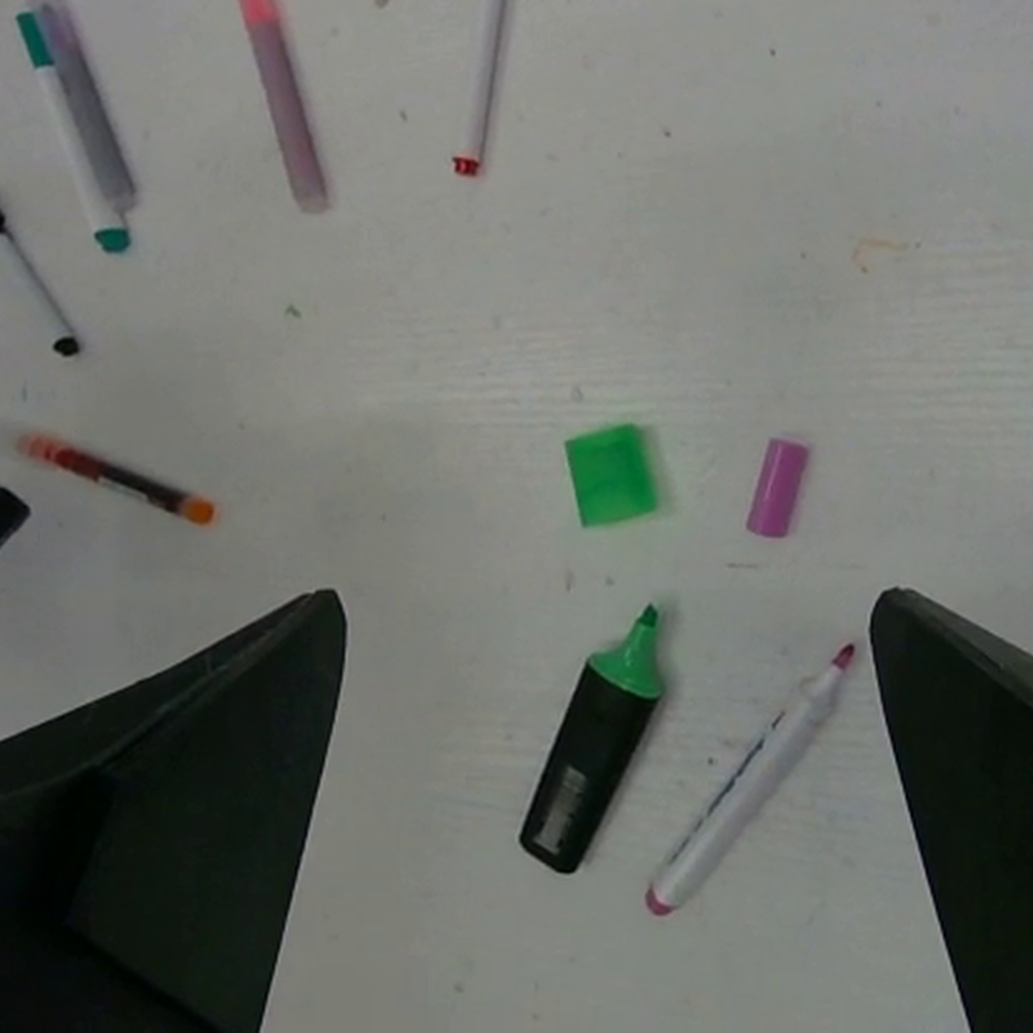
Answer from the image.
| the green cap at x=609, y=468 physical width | 26 millimeters. |
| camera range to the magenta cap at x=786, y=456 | 310 millimeters. |
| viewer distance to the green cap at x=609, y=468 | 329 millimeters. |
